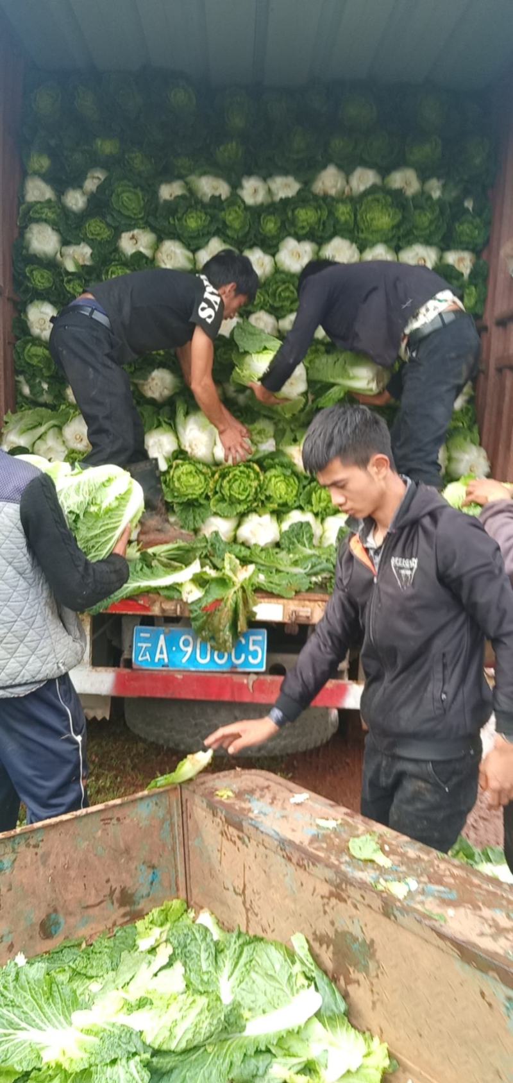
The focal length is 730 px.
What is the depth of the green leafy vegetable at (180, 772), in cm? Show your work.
Opposite edges: (151, 790), (209, 749)
Real size ≈ 18.9 cm
Size in the image = √((209 − 151)² + (790 − 749)²) = 71 px
Distance = focal length × real size ÷ size in the image = 730 × 18.9 ÷ 71 = 194.3 cm
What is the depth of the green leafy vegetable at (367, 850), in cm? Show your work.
Opposite edges: (348, 847), (391, 860)
Real size ≈ 9.9 cm
Size in the image = √((391 − 348)² + (860 − 847)²) = 45 px
Distance = focal length × real size ÷ size in the image = 730 × 9.9 ÷ 45 = 160.6 cm
